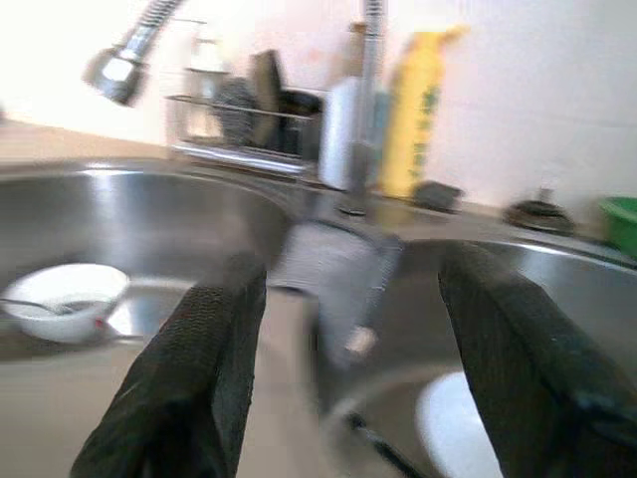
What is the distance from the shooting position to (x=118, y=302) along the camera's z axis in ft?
1.58

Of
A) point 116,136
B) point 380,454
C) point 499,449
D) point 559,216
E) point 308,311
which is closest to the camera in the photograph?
point 499,449

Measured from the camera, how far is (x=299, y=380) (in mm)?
202

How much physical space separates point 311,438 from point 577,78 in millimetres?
469

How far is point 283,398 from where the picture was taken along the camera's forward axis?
7.41 inches

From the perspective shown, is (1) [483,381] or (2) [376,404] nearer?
(1) [483,381]

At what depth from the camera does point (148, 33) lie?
1.090 feet

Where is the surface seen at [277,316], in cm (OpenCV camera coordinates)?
(-2.6, 5.2, 25.4)

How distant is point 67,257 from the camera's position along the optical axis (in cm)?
50.2

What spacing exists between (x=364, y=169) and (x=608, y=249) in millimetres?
264

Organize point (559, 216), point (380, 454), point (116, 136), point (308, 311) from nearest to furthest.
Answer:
point (308, 311) → point (380, 454) → point (559, 216) → point (116, 136)

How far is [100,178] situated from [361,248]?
14.17 inches

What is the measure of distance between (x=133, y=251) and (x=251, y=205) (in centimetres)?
17.6

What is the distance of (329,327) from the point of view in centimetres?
29.4

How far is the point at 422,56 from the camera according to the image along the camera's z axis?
1.455ft

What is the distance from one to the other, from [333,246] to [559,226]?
0.874 feet

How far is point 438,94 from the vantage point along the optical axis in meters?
0.47

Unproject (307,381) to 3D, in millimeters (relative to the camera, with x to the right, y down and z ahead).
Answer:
(-6, 75, 205)

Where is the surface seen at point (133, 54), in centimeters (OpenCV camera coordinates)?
(-15.3, -14.9, 33.0)

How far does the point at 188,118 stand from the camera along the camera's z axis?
559mm

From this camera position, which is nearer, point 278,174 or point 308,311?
point 308,311

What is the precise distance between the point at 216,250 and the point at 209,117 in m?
0.18

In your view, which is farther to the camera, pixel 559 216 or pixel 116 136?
pixel 116 136
